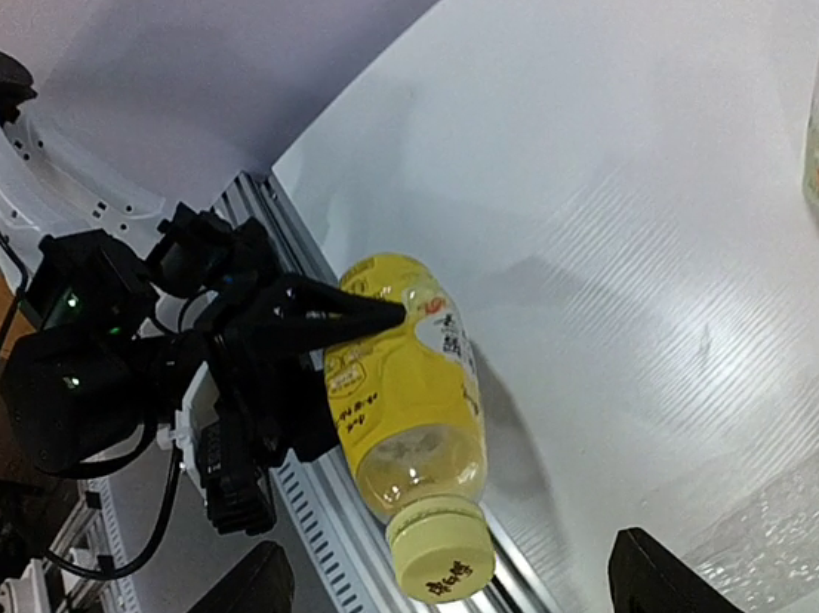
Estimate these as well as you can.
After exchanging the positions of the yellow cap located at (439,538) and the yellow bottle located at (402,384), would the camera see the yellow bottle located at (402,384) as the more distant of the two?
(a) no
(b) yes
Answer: (a) no
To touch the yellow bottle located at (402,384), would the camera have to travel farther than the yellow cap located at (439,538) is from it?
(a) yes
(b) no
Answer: (a) yes
